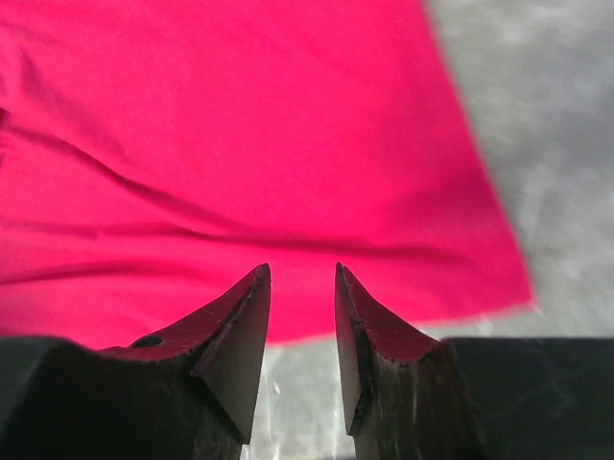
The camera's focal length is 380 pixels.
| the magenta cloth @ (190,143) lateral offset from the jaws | left by 6.9 cm |
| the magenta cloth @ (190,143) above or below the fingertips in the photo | above |
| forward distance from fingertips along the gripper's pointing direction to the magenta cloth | 9.9 cm |
